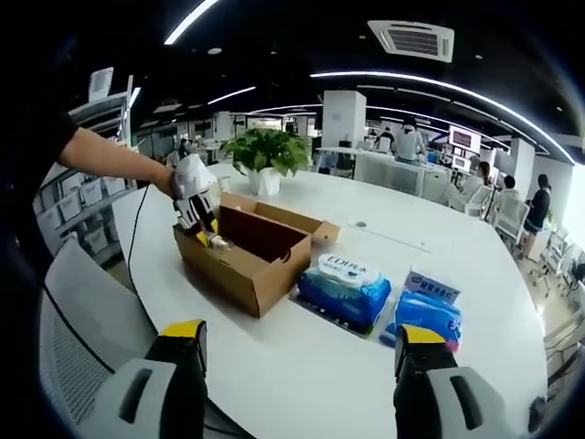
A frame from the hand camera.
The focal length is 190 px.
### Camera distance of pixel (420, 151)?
222.1 centimetres.

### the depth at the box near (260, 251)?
44.8 centimetres.

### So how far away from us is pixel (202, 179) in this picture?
30.0 centimetres.

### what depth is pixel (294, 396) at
18.4 centimetres.

